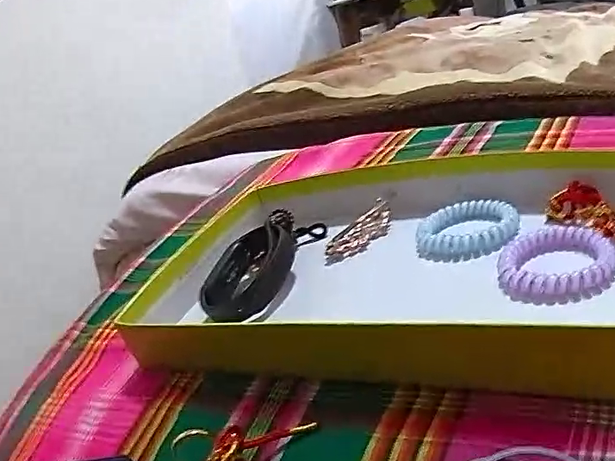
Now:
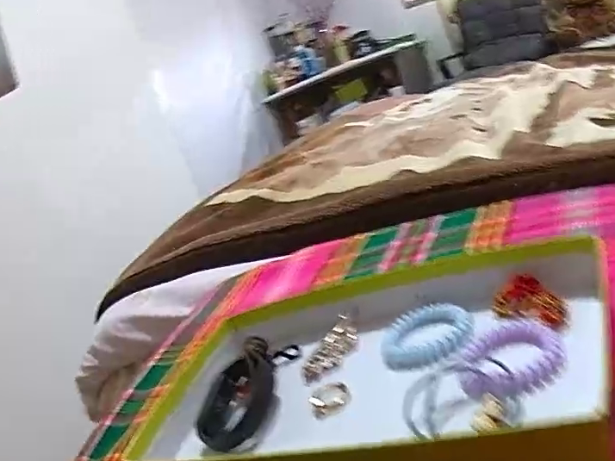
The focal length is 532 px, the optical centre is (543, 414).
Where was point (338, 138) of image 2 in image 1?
[399, 45]
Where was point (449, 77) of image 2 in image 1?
[522, 6]
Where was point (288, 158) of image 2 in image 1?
[345, 57]
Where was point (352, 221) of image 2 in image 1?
[403, 118]
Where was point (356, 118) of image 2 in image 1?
[420, 30]
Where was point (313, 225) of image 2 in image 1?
[361, 118]
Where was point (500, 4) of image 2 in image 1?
out of view
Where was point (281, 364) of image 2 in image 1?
[303, 242]
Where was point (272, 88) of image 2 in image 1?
out of view
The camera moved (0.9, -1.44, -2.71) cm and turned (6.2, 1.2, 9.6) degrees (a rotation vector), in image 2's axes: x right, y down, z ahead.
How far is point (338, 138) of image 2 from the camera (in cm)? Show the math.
In image 1: (399, 45)
Lens distortion: too large to triangulate
Depth ≈ 113.1 cm
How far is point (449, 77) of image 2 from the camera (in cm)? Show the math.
In image 1: (522, 6)
Lens distortion: too large to triangulate
Depth ≈ 209.3 cm
